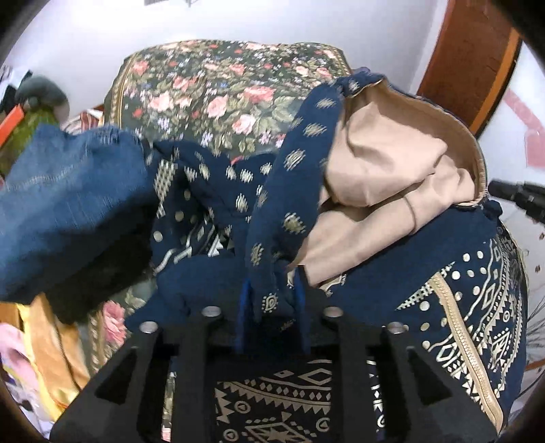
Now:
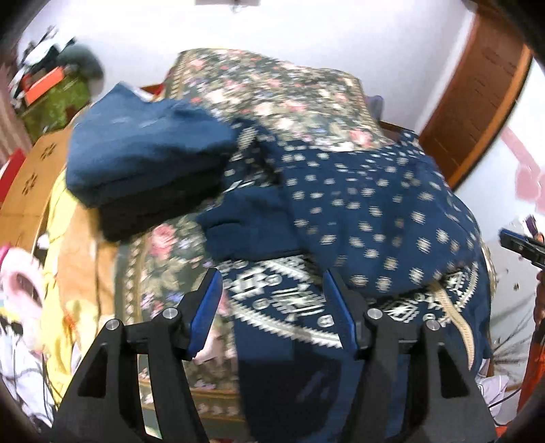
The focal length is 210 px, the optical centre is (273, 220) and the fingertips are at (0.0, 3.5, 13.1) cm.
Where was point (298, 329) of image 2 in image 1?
out of view
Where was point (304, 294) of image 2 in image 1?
[287, 427]
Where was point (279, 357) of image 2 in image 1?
out of view
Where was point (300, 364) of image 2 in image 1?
out of view
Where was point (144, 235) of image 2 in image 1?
[98, 314]
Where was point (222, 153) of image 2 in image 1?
[140, 207]
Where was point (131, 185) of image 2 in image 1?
[50, 279]
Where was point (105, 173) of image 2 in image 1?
[12, 278]
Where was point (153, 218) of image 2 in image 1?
[101, 291]
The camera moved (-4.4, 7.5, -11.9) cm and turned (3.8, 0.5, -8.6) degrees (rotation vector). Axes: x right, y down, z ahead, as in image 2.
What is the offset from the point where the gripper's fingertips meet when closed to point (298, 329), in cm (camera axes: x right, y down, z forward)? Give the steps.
In image 1: out of view, so can't triangulate
Estimated depth ≈ 17.4 cm
Right of the camera ≈ 2.3 cm
Down from the camera ≈ 10.0 cm
From the fingertips = (right, down, depth) - fingertips = (2.3, 10.0, 17.4) - (0.0, 3.5, 13.1) = (2.3, 6.5, 4.3) cm
Between the fingers? no
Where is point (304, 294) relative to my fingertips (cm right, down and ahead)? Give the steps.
In image 1: (287, 427)
Lens distortion: too large to triangulate
Estimated depth ≈ 20.1 cm
Right of the camera ≈ 3.1 cm
Down from the camera ≈ 7.5 cm
From the fingertips = (right, down, depth) - fingertips = (3.1, 7.5, 20.1) - (0.0, 3.5, 13.1) = (3.1, 4.0, 7.0) cm
Between the fingers? no
